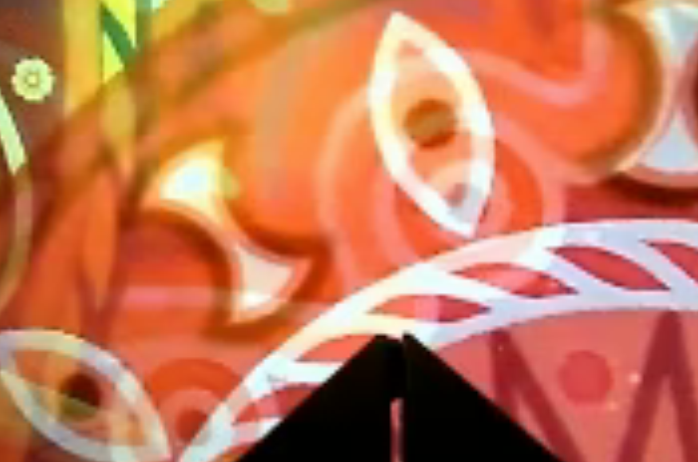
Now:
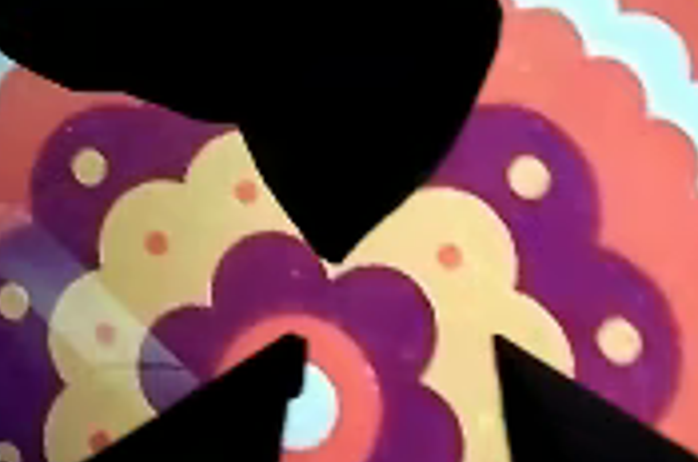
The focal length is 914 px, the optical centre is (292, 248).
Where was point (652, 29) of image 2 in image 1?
out of view
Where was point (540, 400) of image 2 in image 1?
on the gripper
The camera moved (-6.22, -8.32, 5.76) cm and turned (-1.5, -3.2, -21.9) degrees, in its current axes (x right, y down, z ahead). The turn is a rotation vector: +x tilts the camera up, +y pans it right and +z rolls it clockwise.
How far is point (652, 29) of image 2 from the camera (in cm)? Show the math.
In image 1: out of view, so can't triangulate
Estimated depth ≈ 36.2 cm
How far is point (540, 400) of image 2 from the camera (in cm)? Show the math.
In image 1: it moves with the camera, so can't triangulate
Estimated depth ≈ 13.7 cm
